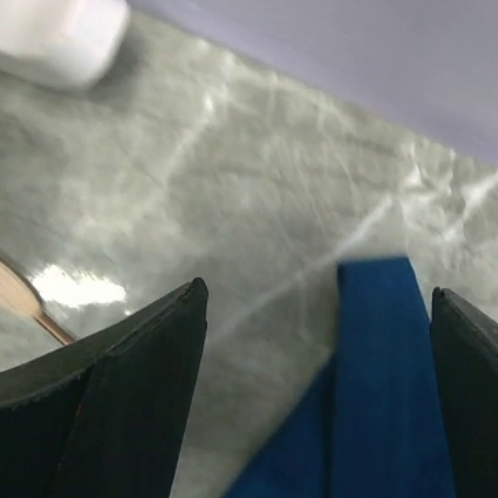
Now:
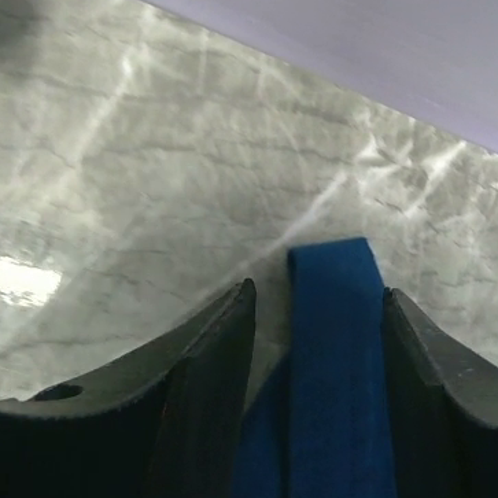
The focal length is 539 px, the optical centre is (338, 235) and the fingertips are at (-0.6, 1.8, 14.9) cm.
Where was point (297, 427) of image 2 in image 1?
[340, 421]
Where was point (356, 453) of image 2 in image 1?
[392, 449]
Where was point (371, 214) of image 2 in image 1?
[413, 236]
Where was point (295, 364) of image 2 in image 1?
[340, 365]
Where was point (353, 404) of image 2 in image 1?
[391, 404]
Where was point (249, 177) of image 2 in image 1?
[307, 199]
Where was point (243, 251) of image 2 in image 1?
[299, 263]
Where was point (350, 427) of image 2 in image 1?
[388, 425]
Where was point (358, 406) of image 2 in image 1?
[396, 407]
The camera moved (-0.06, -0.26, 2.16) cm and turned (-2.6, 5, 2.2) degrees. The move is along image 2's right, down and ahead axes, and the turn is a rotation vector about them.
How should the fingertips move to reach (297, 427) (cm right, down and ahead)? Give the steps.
Same point in image 1: (340, 421)
Lens distortion: small
Corrected for the turn = (340, 421) rotated by (2.6, -5, -2.2) degrees = (300, 395)
Disparity in y = 395 - 427 = -32 px
Pixels from centre = 395 - 235 = 160 px
Depth = (focal length × move down - pixels from centre × move ahead) / disparity = (539 × (-0.26) - 160 × 2.16) / (-32) = (-140.14 - 345.6) / (-32) = -485.74 / (-32) = 15.2 cm
Right of the camera = (x - centre x) × depth / focal length = (297 - 338) × 15.2 / 539 = -1.2 cm
Down from the camera = (y - centre y) × depth / focal length = (427 - 235) × 15.2 / 539 = 5.4 cm
From the fingertips = (right, down, depth) - fingertips = (-1.2, 5.4, 15.2) - (-0.6, 1.8, 14.9) = (-0.6, 3.6, 0.3) cm
Between the fingers? no
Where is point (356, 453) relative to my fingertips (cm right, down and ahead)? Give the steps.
Same point in image 1: (392, 449)
Lens distortion: small
Corrected for the turn = (392, 449) rotated by (2.6, -5, -2.2) degrees = (352, 419)
Disparity in y = 419 - 453 = -34 px
Pixels from centre = 419 - 235 = 184 px
Depth = (focal length × move down - pixels from centre × move ahead) / disparity = (539 × (-0.26) - 184 × 2.16) / (-34) = (-140.14 - 397.44) / (-34) = -537.58 / (-34) = 15.8 cm
Right of the camera = (x - centre x) × depth / focal length = (356 - 338) × 15.8 / 539 = 0.5 cm
Down from the camera = (y - centre y) × depth / focal length = (453 - 235) × 15.8 / 539 = 6.4 cm
From the fingertips = (right, down, depth) - fingertips = (0.5, 6.4, 15.8) - (-0.6, 1.8, 14.9) = (1.1, 4.6, 0.9) cm
Between the fingers? no
